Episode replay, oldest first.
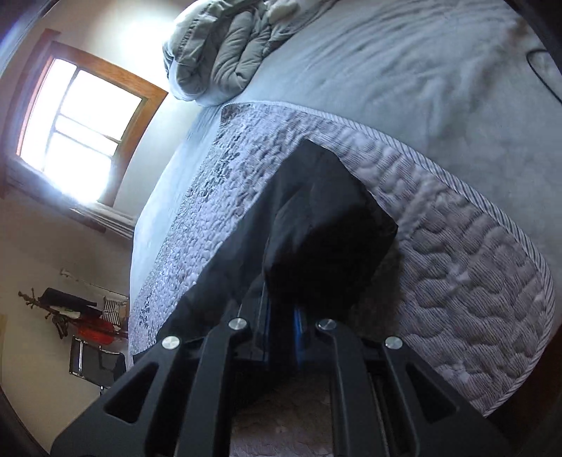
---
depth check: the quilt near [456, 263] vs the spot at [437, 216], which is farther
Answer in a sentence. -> Seen from the camera, of the quilt near [456, 263] and the spot at [437, 216] the further one is the spot at [437, 216].
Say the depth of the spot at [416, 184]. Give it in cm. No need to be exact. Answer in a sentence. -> The distance from the camera to the spot at [416, 184] is 15 centimetres.
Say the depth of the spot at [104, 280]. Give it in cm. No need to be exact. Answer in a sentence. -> Relative to the camera, the spot at [104, 280] sits at a depth of 213 centimetres.
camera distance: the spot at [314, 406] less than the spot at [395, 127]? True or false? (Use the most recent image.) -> true
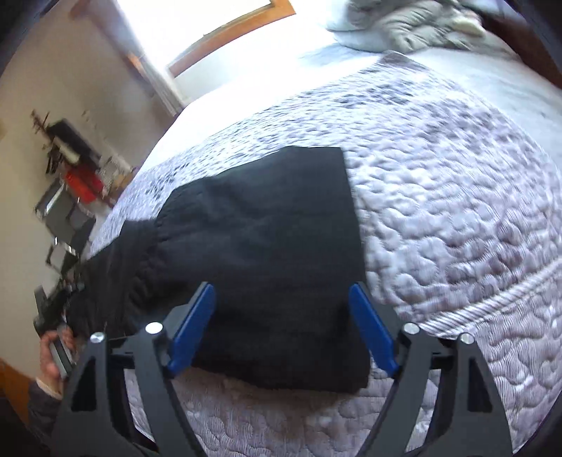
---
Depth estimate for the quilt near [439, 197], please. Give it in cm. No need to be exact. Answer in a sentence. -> The distance from the camera to the quilt near [439, 197] comes out to 17 centimetres.
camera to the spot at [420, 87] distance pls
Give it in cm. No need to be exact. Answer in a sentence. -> The depth of the spot at [420, 87] is 31 centimetres.
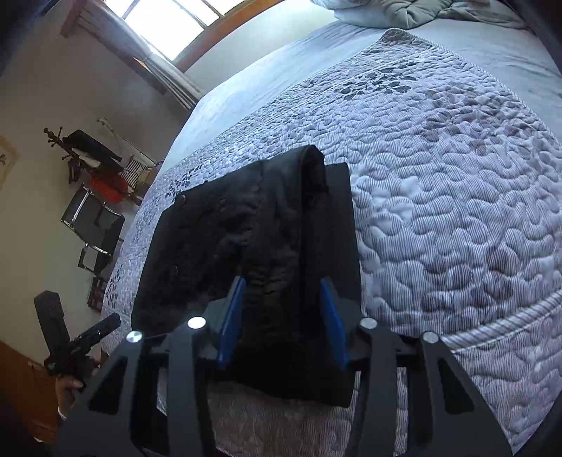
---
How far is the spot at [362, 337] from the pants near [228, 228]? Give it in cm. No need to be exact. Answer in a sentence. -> Between the spot at [362, 337] and the pants near [228, 228], the distance is 13 centimetres.
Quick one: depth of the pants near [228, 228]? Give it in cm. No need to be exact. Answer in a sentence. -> Measured from the camera, the pants near [228, 228] are 16 centimetres away.
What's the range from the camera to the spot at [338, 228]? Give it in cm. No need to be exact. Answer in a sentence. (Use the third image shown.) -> Measured from the camera, the spot at [338, 228] is 17 centimetres away.
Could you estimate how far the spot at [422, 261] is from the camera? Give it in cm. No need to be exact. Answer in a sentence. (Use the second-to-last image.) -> From where the picture was taken, the spot at [422, 261] is about 15 centimetres away.
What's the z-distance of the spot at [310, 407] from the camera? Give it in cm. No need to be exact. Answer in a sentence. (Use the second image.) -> The camera sees the spot at [310, 407] at a depth of 13 centimetres.
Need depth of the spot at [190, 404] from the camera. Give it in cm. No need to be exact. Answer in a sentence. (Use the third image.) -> The spot at [190, 404] lies at roughly 4 centimetres from the camera.
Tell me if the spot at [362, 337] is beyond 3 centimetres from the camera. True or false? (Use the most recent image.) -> true
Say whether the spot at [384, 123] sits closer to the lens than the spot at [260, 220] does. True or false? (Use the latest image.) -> false
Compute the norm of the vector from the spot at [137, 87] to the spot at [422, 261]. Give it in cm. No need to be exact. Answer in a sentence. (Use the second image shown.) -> The vector from the spot at [137, 87] to the spot at [422, 261] has a length of 276 centimetres.
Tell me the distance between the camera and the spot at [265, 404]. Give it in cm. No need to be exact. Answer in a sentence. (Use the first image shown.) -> The range from the camera to the spot at [265, 404] is 17 centimetres.
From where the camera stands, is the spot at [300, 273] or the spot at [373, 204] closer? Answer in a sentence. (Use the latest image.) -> Of the spot at [300, 273] and the spot at [373, 204], the shallower in depth is the spot at [300, 273].
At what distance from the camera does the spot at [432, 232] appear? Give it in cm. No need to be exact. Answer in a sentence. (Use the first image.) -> The spot at [432, 232] lies at roughly 13 centimetres from the camera.
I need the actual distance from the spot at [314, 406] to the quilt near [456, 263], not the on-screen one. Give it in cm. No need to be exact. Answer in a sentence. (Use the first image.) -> As the crow flies, the spot at [314, 406] to the quilt near [456, 263] is 17 centimetres.
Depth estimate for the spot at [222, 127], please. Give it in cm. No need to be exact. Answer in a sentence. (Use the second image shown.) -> From where the picture was taken, the spot at [222, 127] is about 69 centimetres away.
